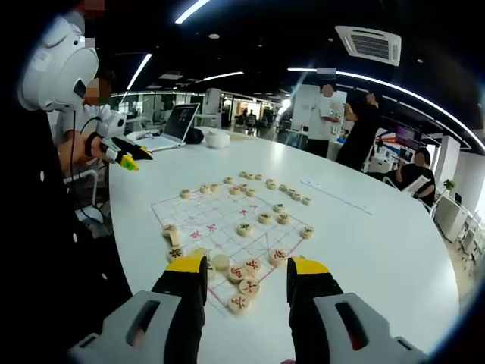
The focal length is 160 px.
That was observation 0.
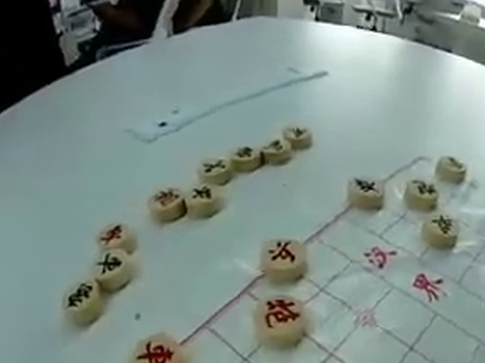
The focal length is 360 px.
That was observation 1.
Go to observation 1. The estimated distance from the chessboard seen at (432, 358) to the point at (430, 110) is 34.8 centimetres.
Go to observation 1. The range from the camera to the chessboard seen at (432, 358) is 14.7 centimetres.
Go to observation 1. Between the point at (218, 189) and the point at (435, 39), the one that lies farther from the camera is the point at (435, 39).
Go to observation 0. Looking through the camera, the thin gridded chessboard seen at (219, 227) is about 29.4 centimetres away.
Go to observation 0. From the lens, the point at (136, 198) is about 33.1 centimetres away.
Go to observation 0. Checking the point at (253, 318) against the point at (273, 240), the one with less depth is the point at (253, 318).
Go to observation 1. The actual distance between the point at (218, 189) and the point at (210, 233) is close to 3.8 centimetres.
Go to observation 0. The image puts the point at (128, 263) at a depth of 17.1 centimetres.
